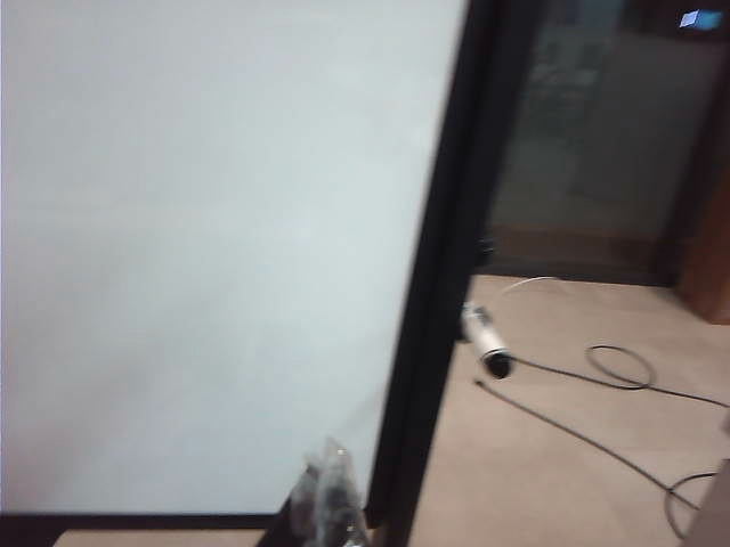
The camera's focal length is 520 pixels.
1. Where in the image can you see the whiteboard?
(204, 251)
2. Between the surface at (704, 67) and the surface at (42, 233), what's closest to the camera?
The surface at (42, 233)
